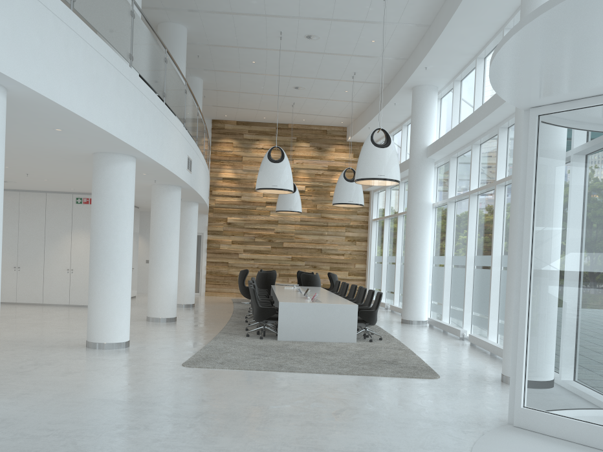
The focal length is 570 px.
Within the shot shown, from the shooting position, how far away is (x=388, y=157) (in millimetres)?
10797

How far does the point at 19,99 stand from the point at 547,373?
6.00 m

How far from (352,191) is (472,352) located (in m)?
6.45

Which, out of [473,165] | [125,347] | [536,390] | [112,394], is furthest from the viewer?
[473,165]

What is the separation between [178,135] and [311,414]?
7.42 meters

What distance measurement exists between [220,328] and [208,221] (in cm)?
1018

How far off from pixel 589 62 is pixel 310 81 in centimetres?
1304

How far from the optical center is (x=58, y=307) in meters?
15.2

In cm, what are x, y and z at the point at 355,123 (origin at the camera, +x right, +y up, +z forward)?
(196, 368, 2111)

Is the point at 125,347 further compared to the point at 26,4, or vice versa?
the point at 125,347

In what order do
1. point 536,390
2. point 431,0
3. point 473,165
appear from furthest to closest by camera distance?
point 473,165, point 431,0, point 536,390

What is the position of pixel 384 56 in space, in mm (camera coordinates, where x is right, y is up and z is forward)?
(2077, 4208, 14674)

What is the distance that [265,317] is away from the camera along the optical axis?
10.8 meters

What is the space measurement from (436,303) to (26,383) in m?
10.9

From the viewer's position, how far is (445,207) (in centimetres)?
1482

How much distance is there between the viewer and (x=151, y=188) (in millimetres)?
13207

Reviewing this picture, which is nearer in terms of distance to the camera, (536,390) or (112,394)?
(536,390)

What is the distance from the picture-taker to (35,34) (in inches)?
230

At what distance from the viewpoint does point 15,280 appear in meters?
15.5

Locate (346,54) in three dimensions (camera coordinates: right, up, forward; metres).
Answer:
(1.12, 4.25, 14.66)

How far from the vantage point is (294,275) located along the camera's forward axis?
21.9 metres

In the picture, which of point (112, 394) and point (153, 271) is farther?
point (153, 271)

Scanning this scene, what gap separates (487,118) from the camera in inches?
421
